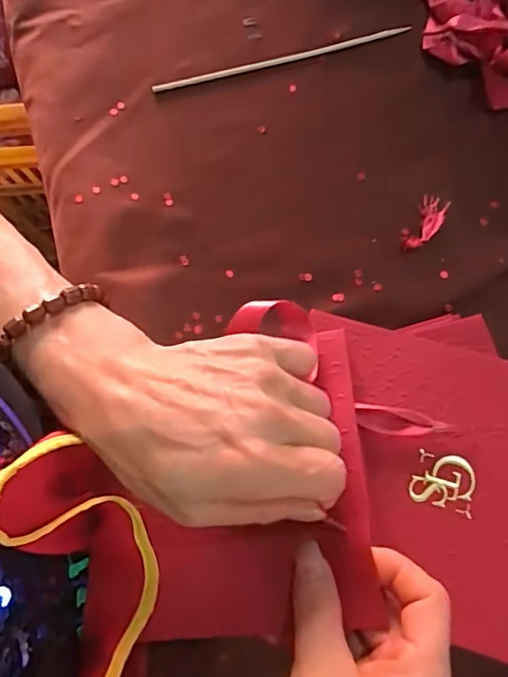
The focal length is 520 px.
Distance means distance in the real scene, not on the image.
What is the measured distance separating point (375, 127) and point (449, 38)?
0.260ft

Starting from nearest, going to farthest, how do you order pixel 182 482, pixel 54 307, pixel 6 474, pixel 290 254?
pixel 6 474 → pixel 182 482 → pixel 54 307 → pixel 290 254

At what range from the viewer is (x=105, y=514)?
0.253 meters

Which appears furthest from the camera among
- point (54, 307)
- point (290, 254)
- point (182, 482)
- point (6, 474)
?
point (290, 254)

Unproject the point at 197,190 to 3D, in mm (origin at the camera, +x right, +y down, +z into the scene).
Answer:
(-41, -108, 381)

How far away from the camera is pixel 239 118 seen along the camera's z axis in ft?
1.291

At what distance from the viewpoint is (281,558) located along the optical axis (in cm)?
24.9

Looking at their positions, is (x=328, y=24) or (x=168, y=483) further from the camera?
(x=328, y=24)

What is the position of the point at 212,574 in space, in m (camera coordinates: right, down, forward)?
(-0.020, 0.111, 0.250)

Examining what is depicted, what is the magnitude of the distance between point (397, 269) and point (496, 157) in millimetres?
119

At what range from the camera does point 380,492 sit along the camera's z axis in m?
0.264

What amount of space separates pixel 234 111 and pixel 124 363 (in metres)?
0.251

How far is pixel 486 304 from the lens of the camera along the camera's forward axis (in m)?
0.359

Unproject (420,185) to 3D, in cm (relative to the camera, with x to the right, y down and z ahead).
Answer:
(12.1, -11.1, 37.9)

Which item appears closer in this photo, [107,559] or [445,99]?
[107,559]

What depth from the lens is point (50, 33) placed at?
405 mm

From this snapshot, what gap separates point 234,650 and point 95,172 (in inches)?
12.52

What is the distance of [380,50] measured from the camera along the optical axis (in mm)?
399

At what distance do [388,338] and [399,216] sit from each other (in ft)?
0.402

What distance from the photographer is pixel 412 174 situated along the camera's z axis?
38.0 centimetres

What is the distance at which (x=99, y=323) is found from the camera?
0.239m

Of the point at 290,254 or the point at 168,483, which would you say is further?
the point at 290,254

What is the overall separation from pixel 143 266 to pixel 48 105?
0.489 ft
